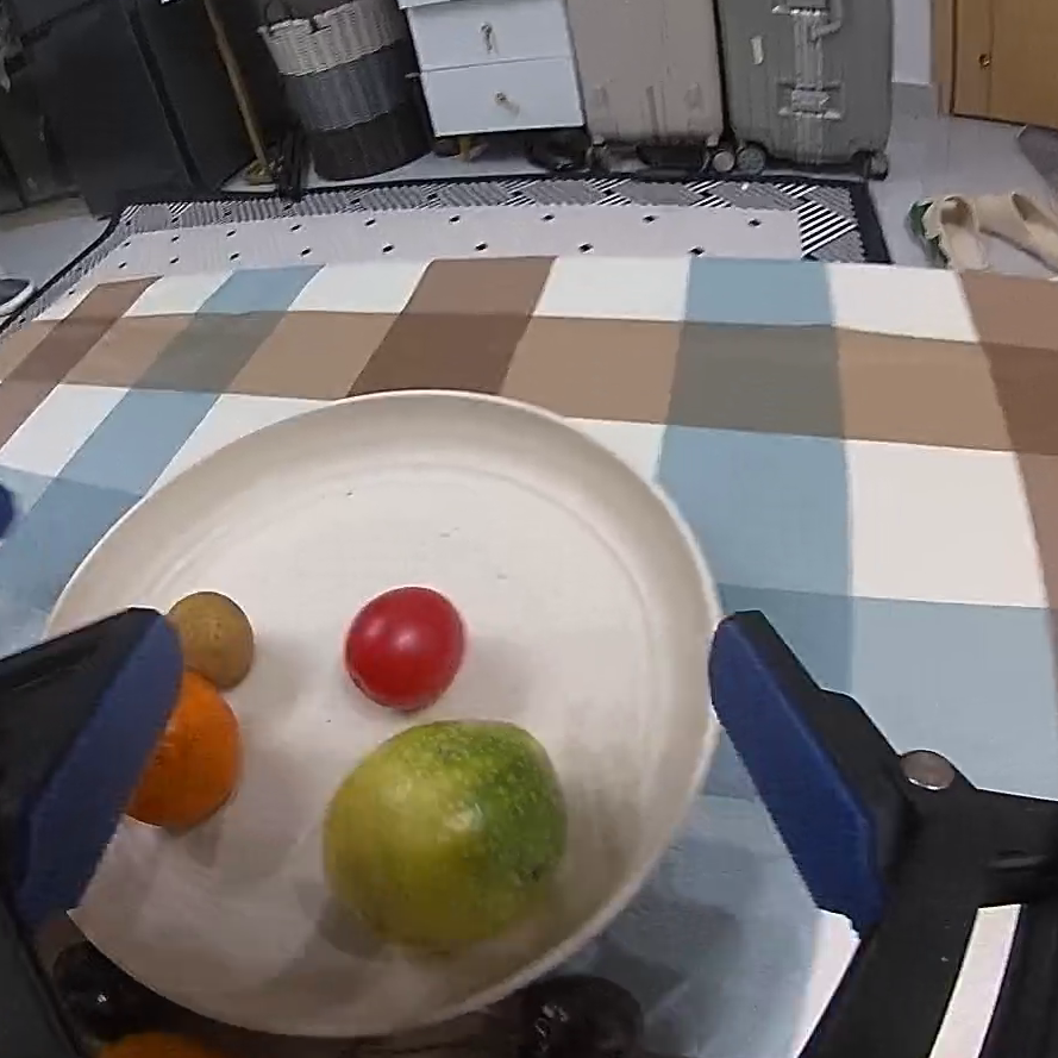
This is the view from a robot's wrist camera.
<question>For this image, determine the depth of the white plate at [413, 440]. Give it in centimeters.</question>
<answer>25.0 centimeters</answer>
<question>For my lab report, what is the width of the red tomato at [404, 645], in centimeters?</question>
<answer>3.3 centimeters</answer>
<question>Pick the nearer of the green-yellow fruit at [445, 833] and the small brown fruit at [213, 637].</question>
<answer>the green-yellow fruit</answer>
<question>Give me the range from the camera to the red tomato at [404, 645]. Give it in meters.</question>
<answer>0.176 meters</answer>
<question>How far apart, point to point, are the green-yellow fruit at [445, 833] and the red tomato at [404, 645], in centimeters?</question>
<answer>6.4 centimeters</answer>
